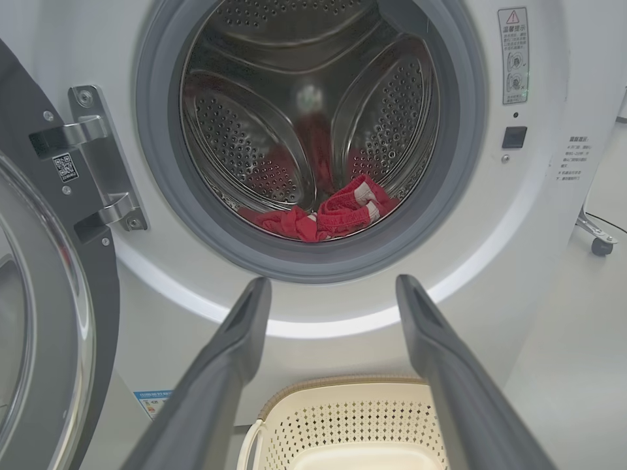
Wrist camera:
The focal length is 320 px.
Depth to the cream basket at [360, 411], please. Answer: 45.5 cm from the camera.
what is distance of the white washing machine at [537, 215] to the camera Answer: That's 33.1 cm.
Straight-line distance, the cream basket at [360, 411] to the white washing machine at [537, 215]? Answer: Looks like 35.6 cm.
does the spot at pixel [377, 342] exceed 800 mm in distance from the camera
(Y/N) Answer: N.
